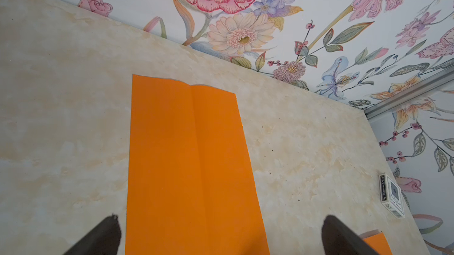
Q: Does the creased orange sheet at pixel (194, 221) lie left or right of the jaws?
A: My answer: left.
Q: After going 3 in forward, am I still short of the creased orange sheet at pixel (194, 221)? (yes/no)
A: yes
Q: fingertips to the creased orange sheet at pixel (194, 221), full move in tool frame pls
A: It's 1.5 in left, 6.5 in down and 5.0 in forward in the gripper's frame.
